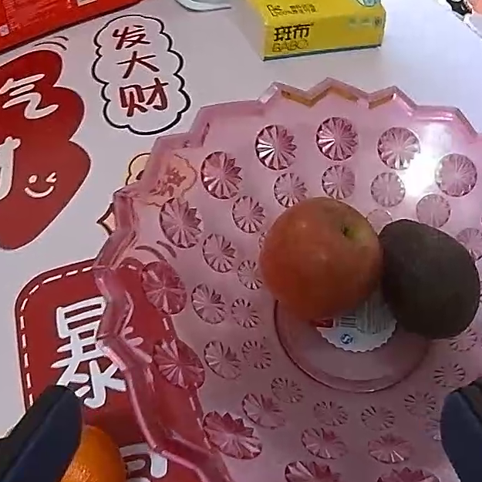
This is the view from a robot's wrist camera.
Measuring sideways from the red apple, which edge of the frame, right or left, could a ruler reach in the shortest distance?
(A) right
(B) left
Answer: (A) right
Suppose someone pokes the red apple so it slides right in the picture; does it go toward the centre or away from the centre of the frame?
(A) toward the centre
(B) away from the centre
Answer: (B) away from the centre
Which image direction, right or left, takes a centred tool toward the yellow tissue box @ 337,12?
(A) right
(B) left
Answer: (A) right
